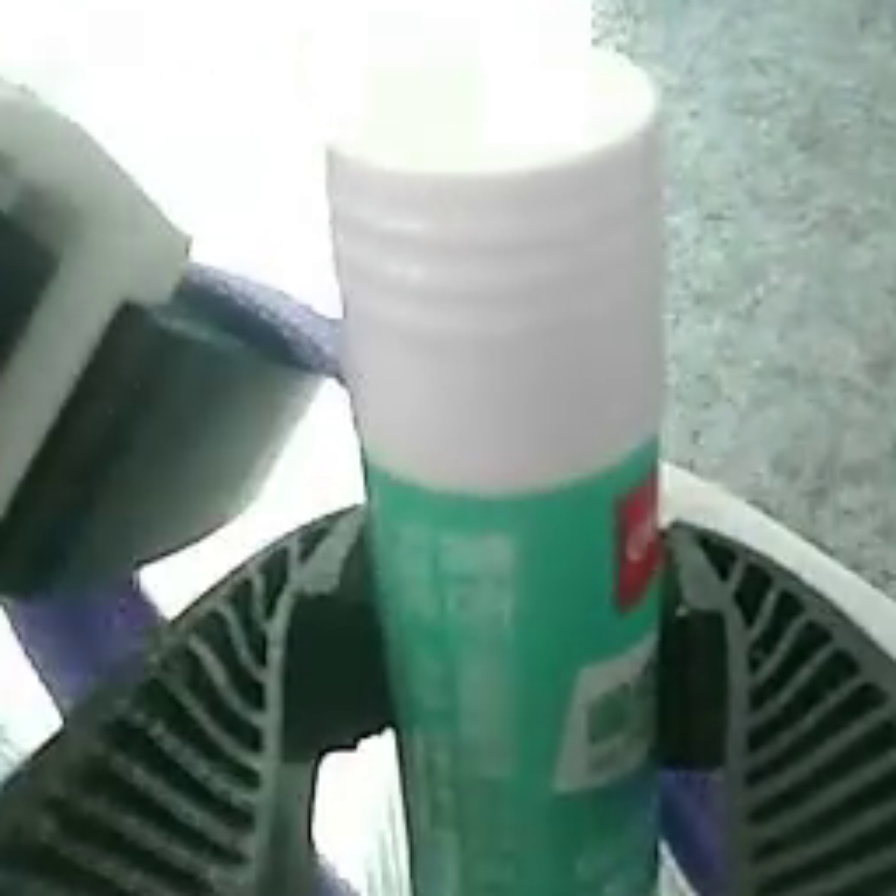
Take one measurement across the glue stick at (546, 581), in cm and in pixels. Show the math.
Physical size: about 2.1 cm
Edge pixels: (376, 581), (659, 581)
Apparent size = 659 - 376 = 283 px
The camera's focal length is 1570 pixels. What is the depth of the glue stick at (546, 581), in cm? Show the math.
Distance from the camera = focal length * physical size / apparent size = 1570 * 2.1 / 283 = 11.7 cm
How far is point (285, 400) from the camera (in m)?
0.183
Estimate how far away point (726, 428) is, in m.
0.370
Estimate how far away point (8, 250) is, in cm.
13.9
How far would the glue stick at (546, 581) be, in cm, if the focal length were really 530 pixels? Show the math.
Distance from the camera = focal length * physical size / apparent size = 530 * 2.1 / 283 = 3.9 cm
